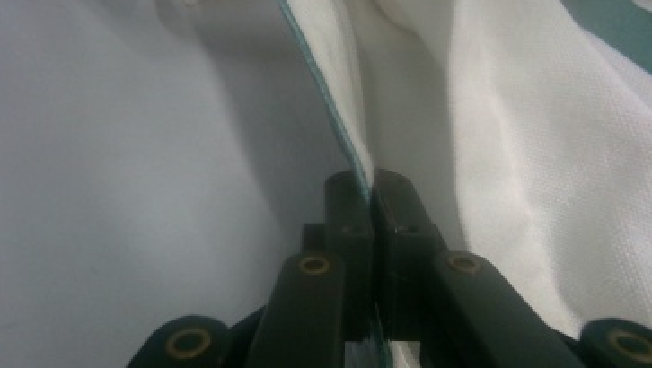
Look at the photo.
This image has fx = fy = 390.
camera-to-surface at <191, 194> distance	12.1 cm
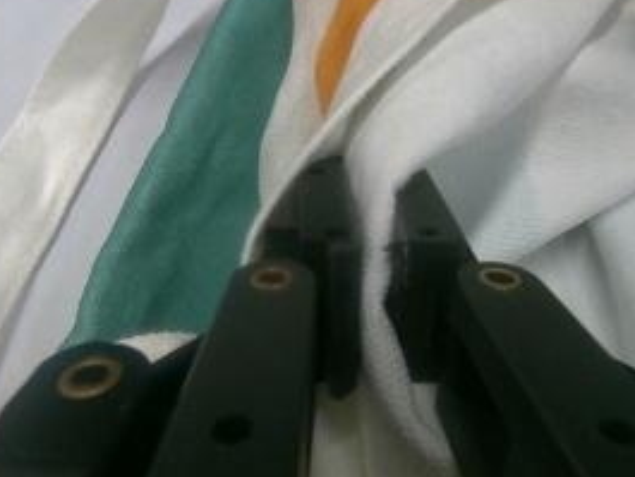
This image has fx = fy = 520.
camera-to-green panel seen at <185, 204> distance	14.1 cm
